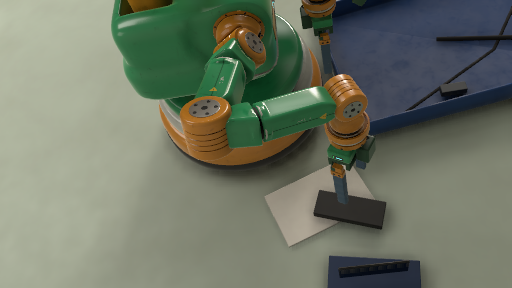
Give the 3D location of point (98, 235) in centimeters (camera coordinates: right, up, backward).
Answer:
(-38.5, -22.4, -114.7)

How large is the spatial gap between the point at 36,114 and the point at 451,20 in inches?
48.09

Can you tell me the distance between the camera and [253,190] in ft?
3.696

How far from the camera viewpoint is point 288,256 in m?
1.023

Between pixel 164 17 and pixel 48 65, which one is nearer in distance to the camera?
pixel 164 17

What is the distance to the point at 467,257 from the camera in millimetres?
947

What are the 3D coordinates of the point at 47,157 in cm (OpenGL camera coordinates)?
(-58.3, -3.8, -131.3)

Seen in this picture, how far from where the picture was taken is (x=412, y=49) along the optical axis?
1.242m

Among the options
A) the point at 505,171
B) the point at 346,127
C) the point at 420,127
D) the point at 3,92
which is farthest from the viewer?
the point at 3,92

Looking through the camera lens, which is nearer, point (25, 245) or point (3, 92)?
point (25, 245)

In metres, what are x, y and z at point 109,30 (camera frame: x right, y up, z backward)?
(-0.484, 0.375, -1.550)

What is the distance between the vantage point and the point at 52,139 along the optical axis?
4.413 ft

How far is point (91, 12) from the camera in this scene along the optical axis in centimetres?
162.0

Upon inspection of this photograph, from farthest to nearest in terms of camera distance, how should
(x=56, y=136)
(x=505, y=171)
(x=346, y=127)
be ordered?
(x=56, y=136) → (x=505, y=171) → (x=346, y=127)

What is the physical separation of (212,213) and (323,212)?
26.5 centimetres

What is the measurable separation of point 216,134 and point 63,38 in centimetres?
116.6

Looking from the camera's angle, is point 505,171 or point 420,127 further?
point 420,127

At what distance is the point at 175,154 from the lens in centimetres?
122.9

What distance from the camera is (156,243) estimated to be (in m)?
1.104

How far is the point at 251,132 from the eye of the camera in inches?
25.13

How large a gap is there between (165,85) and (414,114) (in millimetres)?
572

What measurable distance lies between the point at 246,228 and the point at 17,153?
0.732 m

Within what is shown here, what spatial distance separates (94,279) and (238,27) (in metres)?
0.676
